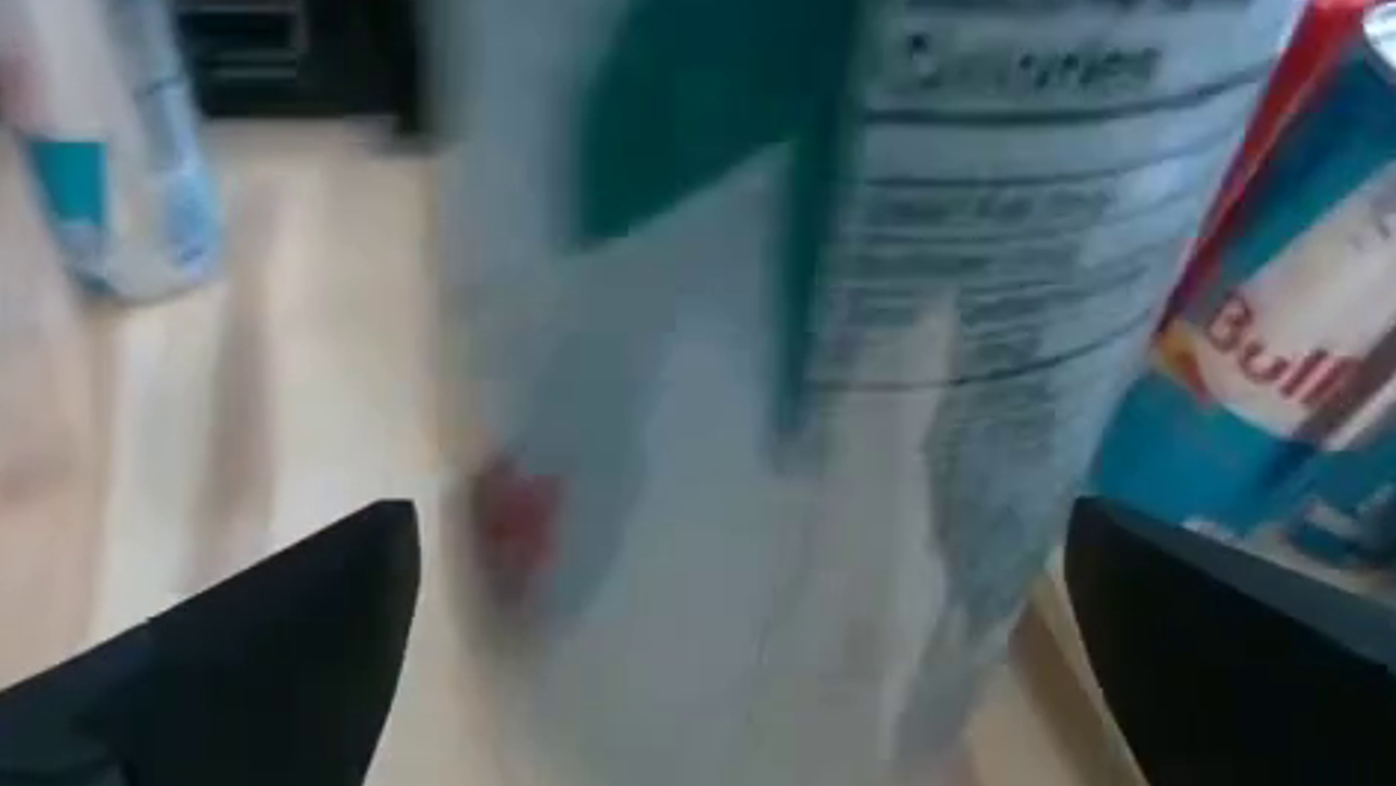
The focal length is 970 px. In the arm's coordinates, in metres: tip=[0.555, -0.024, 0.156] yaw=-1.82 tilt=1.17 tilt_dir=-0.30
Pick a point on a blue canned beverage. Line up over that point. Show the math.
Blue canned beverage: pixel (1358, 375)
Spot straight below the gripper: below the picture
Offset right in the picture ≈ 0.128 m
Offset up in the picture ≈ 0.069 m
Picture right, in the arm's axes = (cos(yaw), sin(yaw)) = (cos(-1.82), sin(-1.82)) = (-0.247, -0.969)
Picture up, in the arm's axes = (-sin(yaw), cos(yaw)) = (0.969, -0.247)
Move = offset right × picture right + offset up × picture up = 0.128 × (-0.247, -0.969) + 0.069 × (0.969, -0.247) = (0.035, -0.141) m
Target = tip + move = (0.555, -0.024) + (0.035, -0.141) = (0.590, -0.165) m
Length of the move = √(0.035² + (-0.141)²) = 0.145 m
Lined up already (within 0.02 m)? 0.145 ≥ 0.02, so no
